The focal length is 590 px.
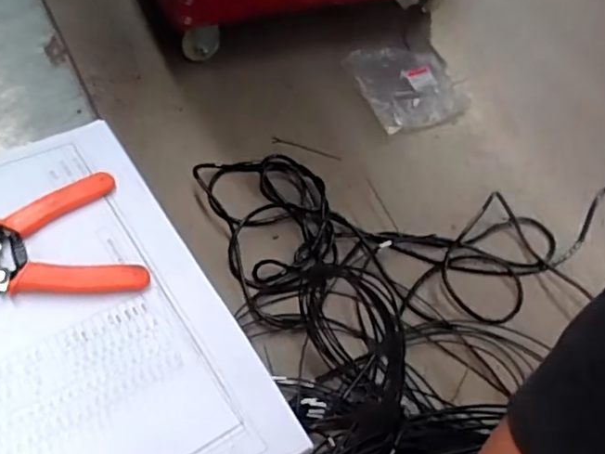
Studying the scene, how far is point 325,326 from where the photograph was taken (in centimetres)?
89.4

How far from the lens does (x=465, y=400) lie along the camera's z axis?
0.888 m

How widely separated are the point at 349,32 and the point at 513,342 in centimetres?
73.1

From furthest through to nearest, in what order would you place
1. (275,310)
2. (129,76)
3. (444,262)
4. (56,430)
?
(129,76) > (444,262) > (275,310) > (56,430)

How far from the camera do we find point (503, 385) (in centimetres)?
90.2

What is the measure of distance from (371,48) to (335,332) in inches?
27.82

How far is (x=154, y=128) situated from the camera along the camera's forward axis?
3.510 feet

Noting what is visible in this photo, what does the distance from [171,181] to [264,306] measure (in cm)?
26.8

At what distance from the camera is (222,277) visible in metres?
0.915

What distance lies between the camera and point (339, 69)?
1.289 metres

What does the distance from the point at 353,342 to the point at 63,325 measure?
1.964ft

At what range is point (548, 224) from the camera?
1133mm

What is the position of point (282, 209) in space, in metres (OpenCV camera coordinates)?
(-0.035, -0.030, 1.002)

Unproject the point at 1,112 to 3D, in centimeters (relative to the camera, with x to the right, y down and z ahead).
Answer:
(-24.4, -9.3, 45.8)

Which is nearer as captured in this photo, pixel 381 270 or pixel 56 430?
pixel 56 430

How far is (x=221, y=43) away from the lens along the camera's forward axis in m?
1.194

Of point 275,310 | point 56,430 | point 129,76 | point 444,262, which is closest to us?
point 56,430

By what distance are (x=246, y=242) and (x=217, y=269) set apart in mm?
68

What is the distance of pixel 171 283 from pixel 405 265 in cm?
65.8

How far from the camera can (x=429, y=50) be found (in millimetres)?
1405

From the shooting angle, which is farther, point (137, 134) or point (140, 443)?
point (137, 134)

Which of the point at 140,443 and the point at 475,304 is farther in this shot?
the point at 475,304

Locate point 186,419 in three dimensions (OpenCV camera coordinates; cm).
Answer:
(-7.1, 11.7, 35.2)
